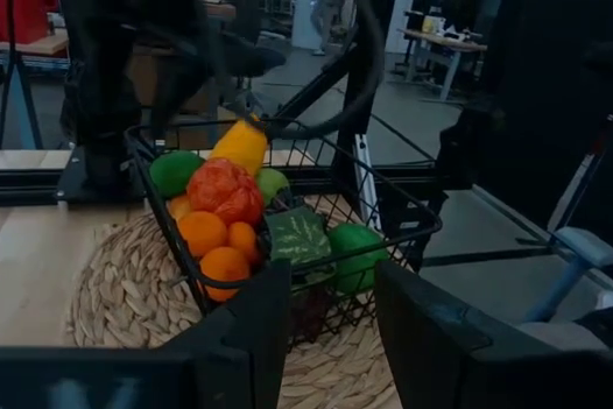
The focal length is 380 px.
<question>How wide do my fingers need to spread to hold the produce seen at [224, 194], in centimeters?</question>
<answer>approx. 7.1 centimeters</answer>
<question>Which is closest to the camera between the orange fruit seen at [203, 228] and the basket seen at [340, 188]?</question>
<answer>the orange fruit</answer>
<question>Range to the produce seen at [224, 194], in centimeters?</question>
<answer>approx. 34.0 centimeters</answer>
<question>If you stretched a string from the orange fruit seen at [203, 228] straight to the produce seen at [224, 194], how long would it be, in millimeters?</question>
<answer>approx. 39 millimeters</answer>
